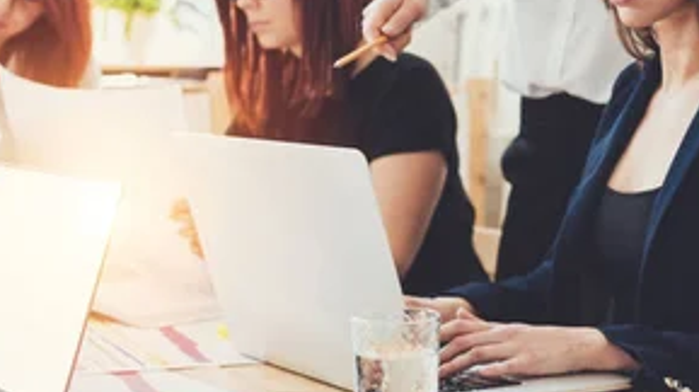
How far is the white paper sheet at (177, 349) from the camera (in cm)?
139.8
